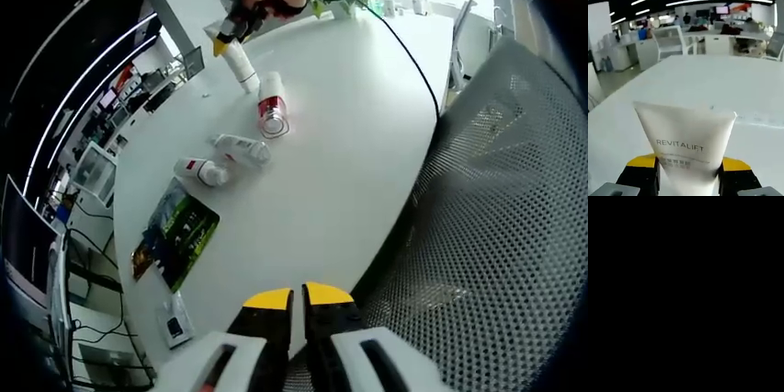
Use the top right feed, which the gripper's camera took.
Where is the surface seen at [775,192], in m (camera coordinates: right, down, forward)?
(0.049, 0.053, 0.045)

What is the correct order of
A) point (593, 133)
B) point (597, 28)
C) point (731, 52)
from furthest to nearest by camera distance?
point (597, 28) > point (731, 52) > point (593, 133)

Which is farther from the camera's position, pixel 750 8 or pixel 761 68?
pixel 750 8

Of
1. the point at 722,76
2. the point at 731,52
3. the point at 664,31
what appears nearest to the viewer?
the point at 722,76

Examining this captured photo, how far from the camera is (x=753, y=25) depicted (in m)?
2.70

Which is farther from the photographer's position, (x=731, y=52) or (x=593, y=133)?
(x=731, y=52)

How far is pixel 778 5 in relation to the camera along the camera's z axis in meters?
1.61

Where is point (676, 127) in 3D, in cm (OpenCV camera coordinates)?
(-0.6, 1.7, 7.5)

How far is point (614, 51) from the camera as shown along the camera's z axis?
292.5cm

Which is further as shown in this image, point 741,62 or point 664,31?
point 664,31

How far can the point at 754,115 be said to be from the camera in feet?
1.02

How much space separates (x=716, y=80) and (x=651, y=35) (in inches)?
93.90

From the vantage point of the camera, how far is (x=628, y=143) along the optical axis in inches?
11.00

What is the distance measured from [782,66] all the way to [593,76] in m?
2.08

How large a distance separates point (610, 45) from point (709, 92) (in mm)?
3624

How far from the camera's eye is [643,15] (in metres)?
4.25

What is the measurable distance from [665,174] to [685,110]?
0.20 metres

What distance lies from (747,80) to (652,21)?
15.392 ft

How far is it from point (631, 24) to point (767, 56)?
457.6 cm

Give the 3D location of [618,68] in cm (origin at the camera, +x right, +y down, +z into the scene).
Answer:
(-186.4, -79.4, 316.7)

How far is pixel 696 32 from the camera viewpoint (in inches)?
90.33

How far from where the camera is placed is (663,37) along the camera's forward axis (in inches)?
63.88

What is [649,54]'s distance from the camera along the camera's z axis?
8.076 feet
